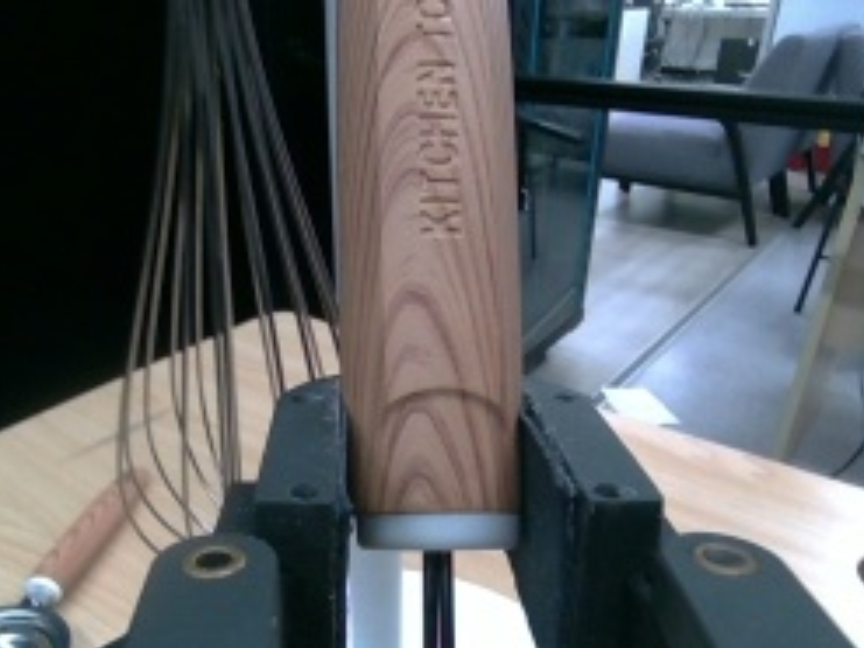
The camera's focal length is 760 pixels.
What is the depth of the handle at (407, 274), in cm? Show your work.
Real size ≈ 2.3 cm
Endpoints: (344, 274), (519, 274)
Size in pixels = 519 - 344 = 175 px
Distance = focal length × real size / size in pixels = 760 × 2.3 / 175 = 10.0 cm
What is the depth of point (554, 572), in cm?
8.2
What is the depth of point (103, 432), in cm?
55.0
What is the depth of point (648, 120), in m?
2.89
